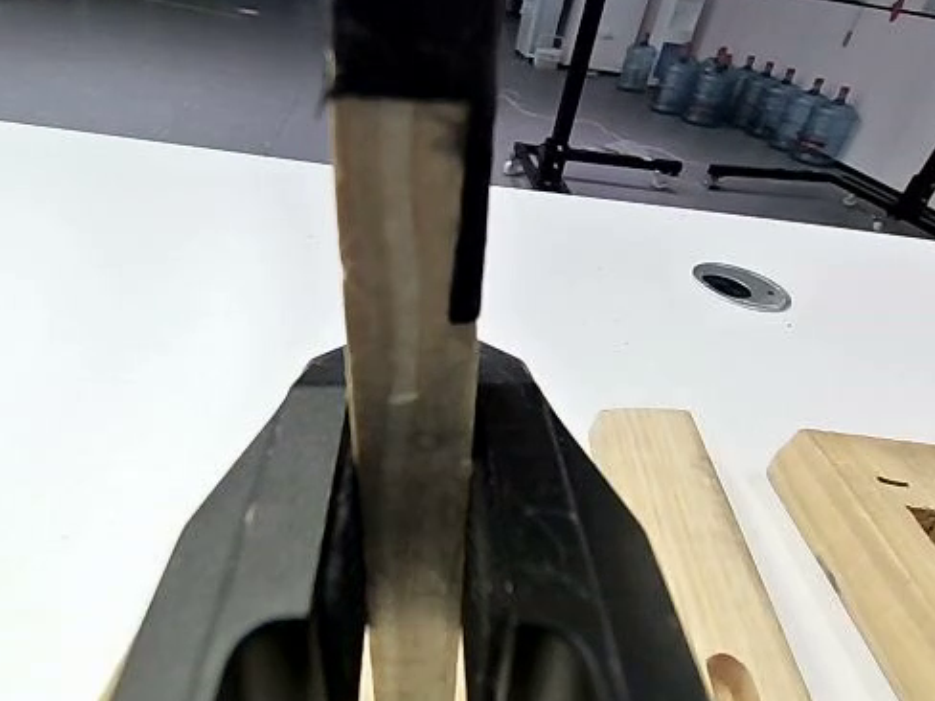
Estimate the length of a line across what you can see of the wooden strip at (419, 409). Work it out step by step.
Actual size: about 1.3 cm
Opposite edges: (350, 412), (474, 407)
Size in the image = sqrt((474 - 350)^2 + (412 - 407)^2) = 124 px
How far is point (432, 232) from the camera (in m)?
0.05
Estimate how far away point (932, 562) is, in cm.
17.6
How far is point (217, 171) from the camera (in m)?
0.42
